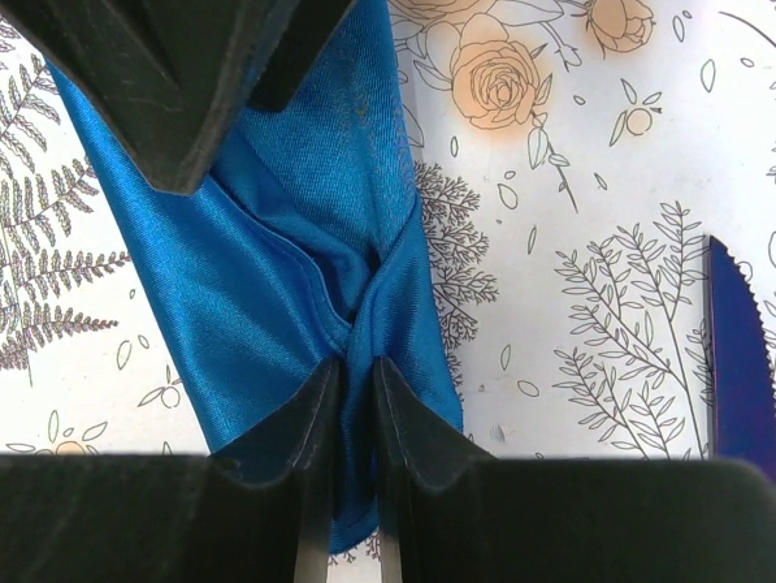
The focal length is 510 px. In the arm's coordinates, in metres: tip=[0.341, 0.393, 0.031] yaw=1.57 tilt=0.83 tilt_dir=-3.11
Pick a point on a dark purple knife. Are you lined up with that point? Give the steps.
Dark purple knife: at (745, 405)
Going straight down, the gripper lands at: (355, 369)
Gap right in the picture ≈ 0.118 m
Gap up in the picture ≈ -0.012 m
Picture right, in the arm's axes = (cos(yaw), sin(yaw)) = (cos(1.57), sin(1.57)) = (0.001, 1.000)
Picture up, in the arm's axes = (-sin(yaw), cos(yaw)) = (-1.000, 0.001)
Move = gap right × picture right + gap up × picture up = 0.118 × (0.001, 1.000) + (-0.012) × (-1.000, 0.001) = (0.012, 0.118) m
Goal = tip + move = (0.341, 0.393) + (0.012, 0.118) = (0.353, 0.511) m
Length of the move = √(0.012² + 0.118²) = 0.119 m
Lined up (within 0.02 m)? 0.119 ≥ 0.02, so no
